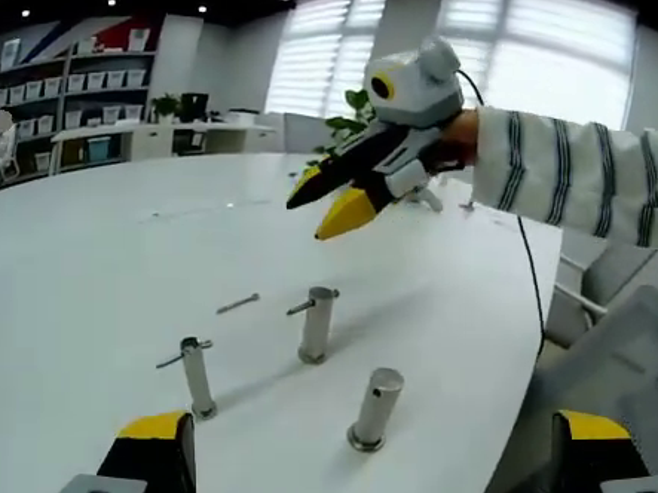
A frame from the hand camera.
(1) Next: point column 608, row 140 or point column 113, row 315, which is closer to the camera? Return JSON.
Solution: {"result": "point column 608, row 140"}
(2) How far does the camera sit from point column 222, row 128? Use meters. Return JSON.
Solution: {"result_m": 3.045}
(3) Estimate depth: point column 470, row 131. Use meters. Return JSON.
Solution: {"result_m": 0.248}
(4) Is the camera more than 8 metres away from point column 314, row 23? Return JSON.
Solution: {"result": false}
